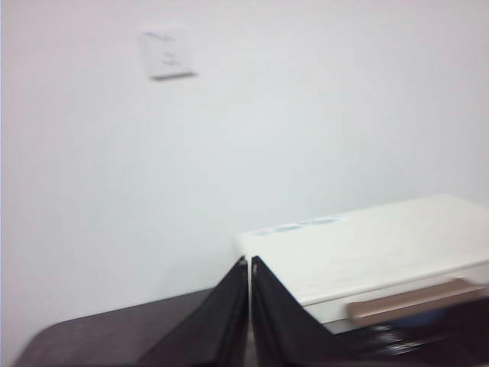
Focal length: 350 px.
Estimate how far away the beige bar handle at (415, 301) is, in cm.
35.0
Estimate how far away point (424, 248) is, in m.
0.409
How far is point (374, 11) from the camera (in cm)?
69.6
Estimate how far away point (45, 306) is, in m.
0.714
